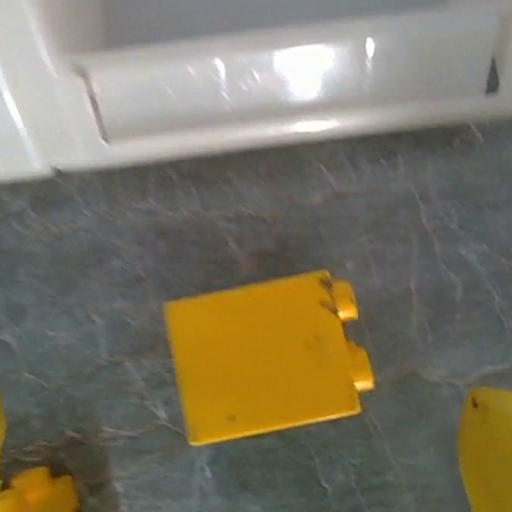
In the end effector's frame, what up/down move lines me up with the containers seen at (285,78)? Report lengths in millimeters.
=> up by 39mm
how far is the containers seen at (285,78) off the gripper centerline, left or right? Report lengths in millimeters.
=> right by 11mm
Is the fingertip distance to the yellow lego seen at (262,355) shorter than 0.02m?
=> no
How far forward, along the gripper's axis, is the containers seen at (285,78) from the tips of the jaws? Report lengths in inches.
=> roughly 2.2in
